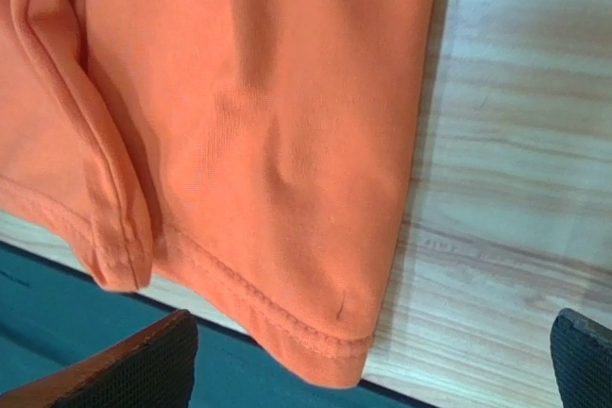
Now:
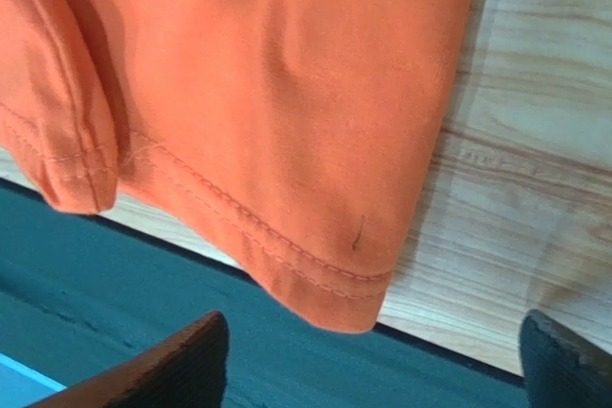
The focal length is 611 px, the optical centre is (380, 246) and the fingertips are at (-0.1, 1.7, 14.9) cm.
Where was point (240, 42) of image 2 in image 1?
[246, 158]
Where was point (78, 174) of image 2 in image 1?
[122, 259]
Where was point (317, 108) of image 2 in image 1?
[305, 208]
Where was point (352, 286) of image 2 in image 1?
[337, 349]
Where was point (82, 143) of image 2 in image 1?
[125, 234]
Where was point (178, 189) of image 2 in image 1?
[199, 270]
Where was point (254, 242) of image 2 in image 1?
[259, 313]
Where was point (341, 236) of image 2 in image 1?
[328, 307]
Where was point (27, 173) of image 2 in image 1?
[81, 259]
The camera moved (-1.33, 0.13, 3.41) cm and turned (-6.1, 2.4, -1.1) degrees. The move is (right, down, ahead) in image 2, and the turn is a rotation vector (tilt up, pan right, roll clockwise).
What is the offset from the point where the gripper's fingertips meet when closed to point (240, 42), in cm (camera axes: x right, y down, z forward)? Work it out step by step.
In image 1: (246, 158)
Lens distortion: small
Corrected for the turn = (246, 158) rotated by (6.1, -2.4, 1.1) degrees = (218, 86)
Disparity in y = 86 − 42 = 44 px
Pixels from centre = 86 − 246 = -160 px
Depth = (focal length × move down − pixels from centre × move ahead) / disparity = (611 × 0.13 − (-160) × 3.41) / 44 = (79.43 − (-545.6)) / 44 = 625.03 / 44 = 14.2 cm
Right of the camera = (x − centre x) × depth / focal length = (240 − 380) × 14.2 / 611 = -3.3 cm
Down from the camera = (y − centre y) × depth / focal length = (42 − 246) × 14.2 / 611 = -4.7 cm
Offset = (right, down, depth) − fingertips = (-3.3, -4.7, 14.2) − (-0.1, 1.7, 14.9) = (-3.2, -6.4, -0.7) cm
Between the fingers? no
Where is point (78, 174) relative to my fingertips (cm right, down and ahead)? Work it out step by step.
In image 1: (122, 259)
Lens distortion: small, but the shift is too small to rely on once the turn is undone
Depth by eye ≈ 17.1 cm
Right of the camera = (x − centre x) × depth / focal length = (78 − 380) × 17.1 / 611 = -8.5 cm
Down from the camera = (y − centre y) × depth / focal length = (174 − 246) × 17.1 / 611 = -2.0 cm
Offset = (right, down, depth) − fingertips = (-8.5, -2.0, 17.1) − (-0.1, 1.7, 14.9) = (-8.4, -3.7, 2.2) cm
Between the fingers? no
